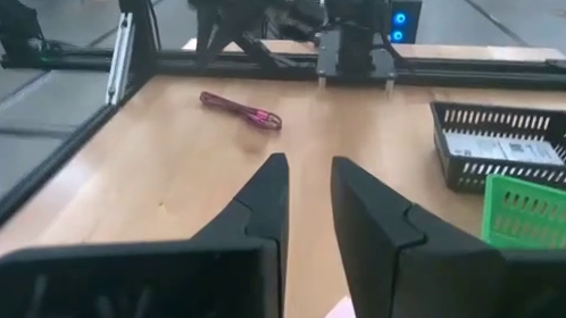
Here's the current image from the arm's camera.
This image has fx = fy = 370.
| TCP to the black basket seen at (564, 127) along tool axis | 28.2 cm |
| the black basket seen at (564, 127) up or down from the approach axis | Down |
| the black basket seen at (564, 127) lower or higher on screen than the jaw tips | Higher |
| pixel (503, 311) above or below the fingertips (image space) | Below |
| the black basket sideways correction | Right 29.9 cm |
